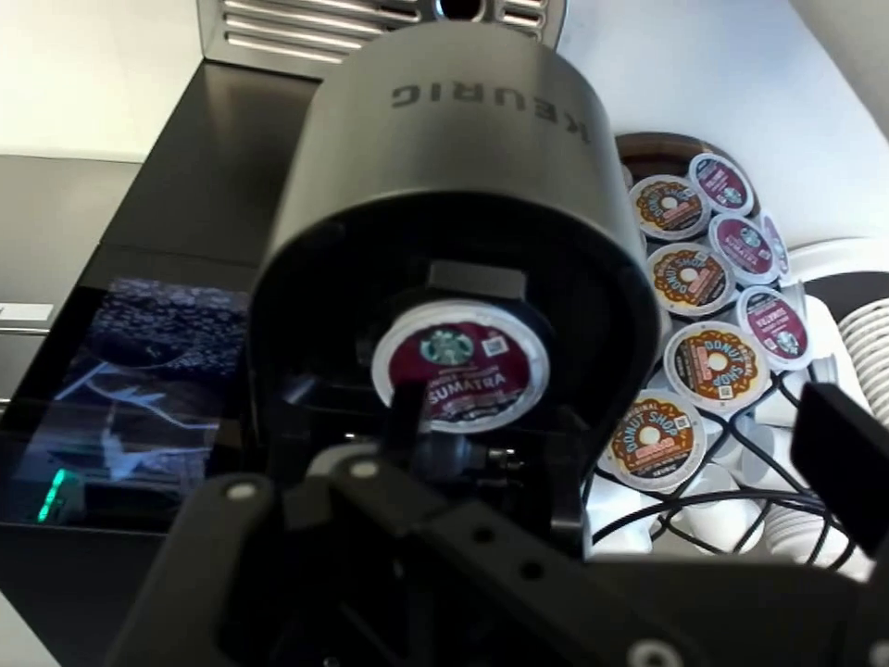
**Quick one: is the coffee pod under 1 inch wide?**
No.

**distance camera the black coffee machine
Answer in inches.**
6.9 inches.

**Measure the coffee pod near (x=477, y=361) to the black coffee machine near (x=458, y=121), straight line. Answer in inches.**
2.5 inches.

